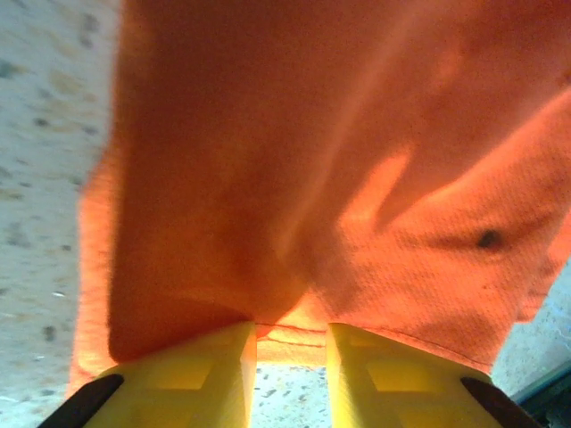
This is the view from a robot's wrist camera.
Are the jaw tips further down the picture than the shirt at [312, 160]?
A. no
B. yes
B

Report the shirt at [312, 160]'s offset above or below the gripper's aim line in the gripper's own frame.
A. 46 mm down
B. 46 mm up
B

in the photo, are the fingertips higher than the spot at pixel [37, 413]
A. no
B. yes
B

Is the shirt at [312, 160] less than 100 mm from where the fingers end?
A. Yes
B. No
A

